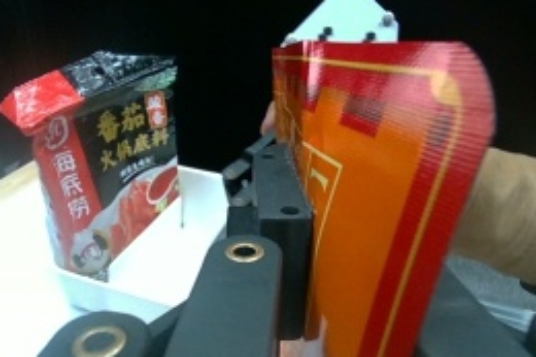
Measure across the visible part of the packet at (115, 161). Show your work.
Real size ≈ 15.8 cm
Edge pixels: (78, 61), (141, 231)
Apparent size = √((141 − 78)² + (231 − 61)²) = 181 px
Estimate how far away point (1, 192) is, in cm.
59.0
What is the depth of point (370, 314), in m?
0.063
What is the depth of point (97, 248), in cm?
38.6
